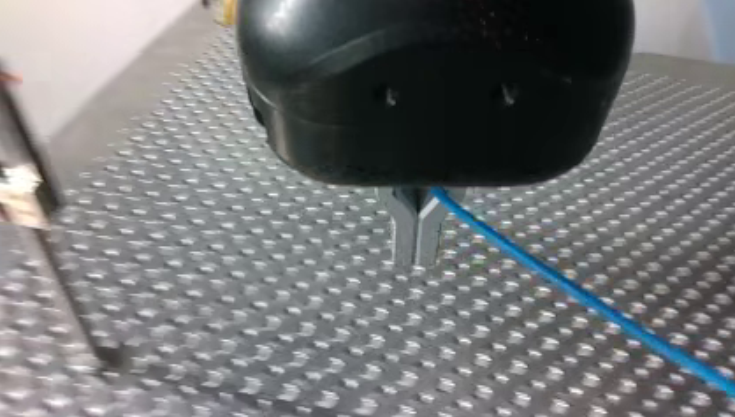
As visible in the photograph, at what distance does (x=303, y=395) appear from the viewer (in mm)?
276

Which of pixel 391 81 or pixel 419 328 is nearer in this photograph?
pixel 391 81

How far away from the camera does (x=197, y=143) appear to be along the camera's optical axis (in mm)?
436

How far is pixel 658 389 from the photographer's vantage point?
11.62 inches

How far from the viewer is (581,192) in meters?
0.423

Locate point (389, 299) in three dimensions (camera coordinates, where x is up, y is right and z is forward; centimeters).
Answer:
(-5.6, 1.4, 32.7)

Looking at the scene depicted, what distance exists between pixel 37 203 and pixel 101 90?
1.062 feet

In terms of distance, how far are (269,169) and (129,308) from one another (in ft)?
0.501

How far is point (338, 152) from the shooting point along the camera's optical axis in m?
0.090

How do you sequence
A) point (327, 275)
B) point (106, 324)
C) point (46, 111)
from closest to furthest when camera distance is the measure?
point (106, 324)
point (327, 275)
point (46, 111)

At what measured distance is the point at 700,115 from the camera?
0.531 m

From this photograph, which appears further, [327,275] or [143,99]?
[143,99]

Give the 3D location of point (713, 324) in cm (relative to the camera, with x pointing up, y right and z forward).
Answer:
(-7.3, 21.6, 33.1)

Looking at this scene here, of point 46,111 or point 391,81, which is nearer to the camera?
point 391,81

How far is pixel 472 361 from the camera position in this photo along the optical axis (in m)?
0.300

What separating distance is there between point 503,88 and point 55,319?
0.303m

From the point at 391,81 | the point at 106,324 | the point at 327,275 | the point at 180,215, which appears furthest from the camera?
the point at 180,215

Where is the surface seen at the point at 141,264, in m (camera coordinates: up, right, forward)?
(-0.035, -0.141, 0.335)

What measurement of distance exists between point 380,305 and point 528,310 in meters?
0.092

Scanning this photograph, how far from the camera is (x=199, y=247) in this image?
34.9 cm

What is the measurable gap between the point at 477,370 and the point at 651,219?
20.7 cm

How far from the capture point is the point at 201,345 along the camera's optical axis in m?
0.294

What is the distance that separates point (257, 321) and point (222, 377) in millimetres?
39
